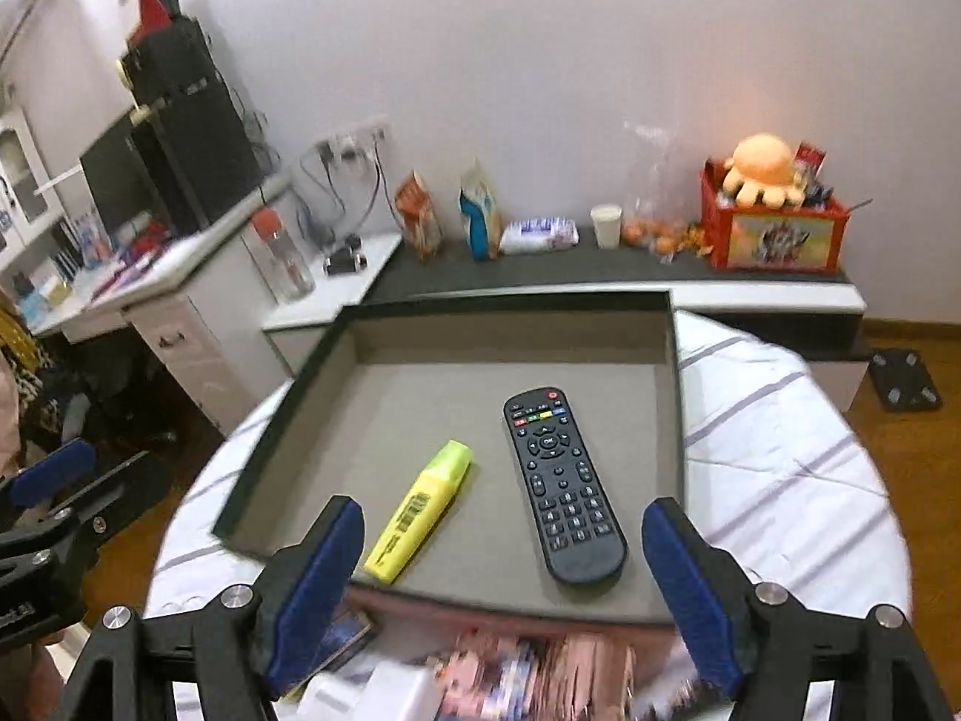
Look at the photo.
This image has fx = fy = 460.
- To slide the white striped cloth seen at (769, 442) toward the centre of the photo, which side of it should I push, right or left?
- right
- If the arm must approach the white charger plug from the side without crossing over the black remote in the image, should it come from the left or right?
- left
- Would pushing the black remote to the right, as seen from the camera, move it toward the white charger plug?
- no
